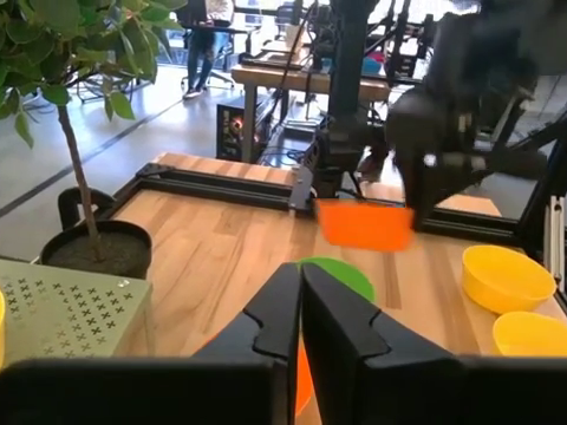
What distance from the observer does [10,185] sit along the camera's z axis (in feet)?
8.179

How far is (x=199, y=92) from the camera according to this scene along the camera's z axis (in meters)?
4.926

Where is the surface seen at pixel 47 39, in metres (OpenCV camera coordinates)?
(-0.196, -0.144, 0.309)

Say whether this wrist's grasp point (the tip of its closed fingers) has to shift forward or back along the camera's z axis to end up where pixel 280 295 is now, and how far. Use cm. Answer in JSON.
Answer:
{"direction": "back", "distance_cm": 2.7}

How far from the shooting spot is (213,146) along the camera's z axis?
11.172ft

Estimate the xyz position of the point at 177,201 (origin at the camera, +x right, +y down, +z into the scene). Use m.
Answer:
(-0.212, -0.022, 0.756)

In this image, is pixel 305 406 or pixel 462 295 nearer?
pixel 305 406

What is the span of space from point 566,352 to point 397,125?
359 mm

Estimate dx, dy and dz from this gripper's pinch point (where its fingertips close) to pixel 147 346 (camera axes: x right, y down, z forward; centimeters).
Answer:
(-13.8, 11.1, 25.5)

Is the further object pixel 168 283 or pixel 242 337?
pixel 168 283

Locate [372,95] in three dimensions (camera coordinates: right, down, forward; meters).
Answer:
(0.453, -0.600, 1.979)

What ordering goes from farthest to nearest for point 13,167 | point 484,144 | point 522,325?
point 13,167, point 522,325, point 484,144

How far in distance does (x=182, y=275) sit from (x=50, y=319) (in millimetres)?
272

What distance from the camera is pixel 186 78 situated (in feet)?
16.246

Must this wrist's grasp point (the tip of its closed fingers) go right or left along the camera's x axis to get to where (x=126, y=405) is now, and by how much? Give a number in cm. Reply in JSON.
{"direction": "left", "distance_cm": 2.0}

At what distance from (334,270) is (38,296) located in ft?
1.187

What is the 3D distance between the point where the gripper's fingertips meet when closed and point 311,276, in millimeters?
14

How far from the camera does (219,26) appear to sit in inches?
178.35

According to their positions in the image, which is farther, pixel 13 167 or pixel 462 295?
pixel 13 167

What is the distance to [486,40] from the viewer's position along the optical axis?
29.8cm

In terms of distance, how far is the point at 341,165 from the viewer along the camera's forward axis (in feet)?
2.152

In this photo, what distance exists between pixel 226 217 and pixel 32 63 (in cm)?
44.4

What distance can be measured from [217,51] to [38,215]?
10.753 ft

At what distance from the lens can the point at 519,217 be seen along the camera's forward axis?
76.0 centimetres

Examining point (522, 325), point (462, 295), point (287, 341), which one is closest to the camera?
point (287, 341)

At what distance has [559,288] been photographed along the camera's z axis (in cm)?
61.6

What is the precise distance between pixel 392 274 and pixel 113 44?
49.5 centimetres
